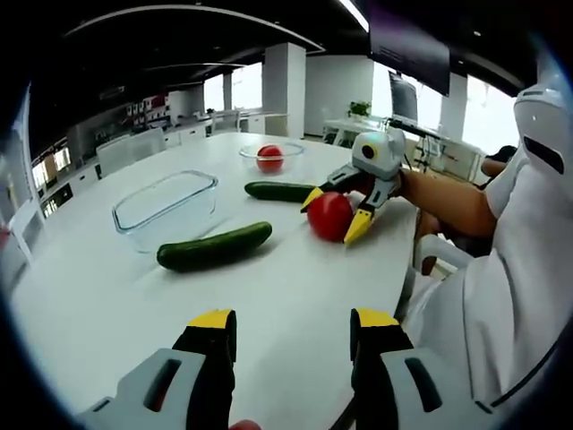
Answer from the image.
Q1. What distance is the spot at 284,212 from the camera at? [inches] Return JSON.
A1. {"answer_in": 12.9}

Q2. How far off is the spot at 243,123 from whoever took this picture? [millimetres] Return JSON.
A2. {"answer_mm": 2664}

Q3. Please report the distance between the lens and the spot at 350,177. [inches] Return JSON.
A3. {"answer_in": 12.1}

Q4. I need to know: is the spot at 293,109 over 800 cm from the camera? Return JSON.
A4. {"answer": false}

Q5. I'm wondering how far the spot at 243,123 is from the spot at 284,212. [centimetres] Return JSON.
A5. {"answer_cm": 286.3}

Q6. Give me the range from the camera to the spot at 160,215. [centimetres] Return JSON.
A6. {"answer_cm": 21.7}

